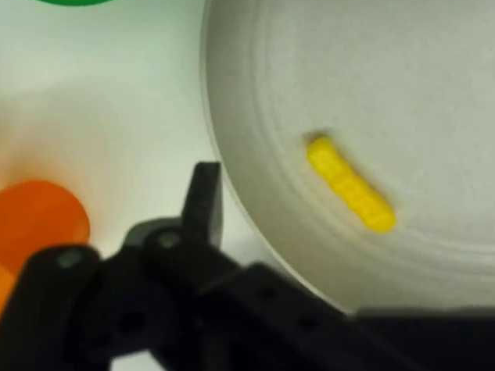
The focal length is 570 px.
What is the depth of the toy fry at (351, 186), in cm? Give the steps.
Real span ≈ 5.4 cm
Edge pixels: (311, 142), (390, 229)
Span in pixels = √((390 − 311)² + (229 − 142)²) = 118 px
Depth = focal length × real span / span in pixels = 570 × 5.4 / 118 = 26.1 cm
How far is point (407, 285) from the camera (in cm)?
27.0
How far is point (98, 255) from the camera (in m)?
0.112
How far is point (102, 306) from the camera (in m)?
0.108
